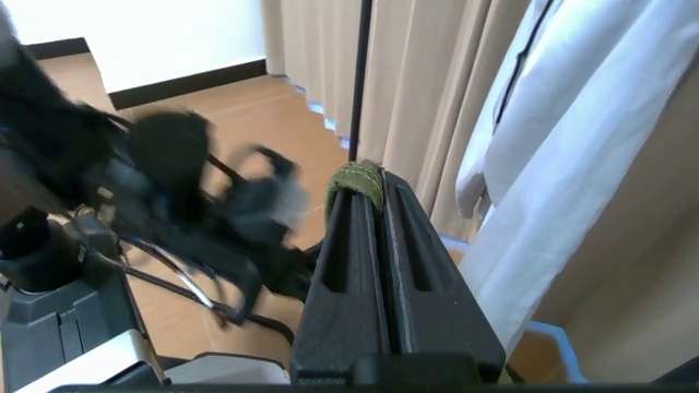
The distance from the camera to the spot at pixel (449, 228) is 1104 mm.
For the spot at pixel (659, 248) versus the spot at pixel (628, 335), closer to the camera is the spot at pixel (659, 248).
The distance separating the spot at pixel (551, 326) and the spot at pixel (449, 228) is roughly 380 mm.
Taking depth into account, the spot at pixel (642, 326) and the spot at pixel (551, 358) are 251 mm apart.
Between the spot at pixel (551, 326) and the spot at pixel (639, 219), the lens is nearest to the spot at pixel (639, 219).
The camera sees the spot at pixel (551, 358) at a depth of 934 mm.
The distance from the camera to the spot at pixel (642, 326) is 755 mm.
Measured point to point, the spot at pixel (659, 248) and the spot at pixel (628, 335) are 249 mm apart.
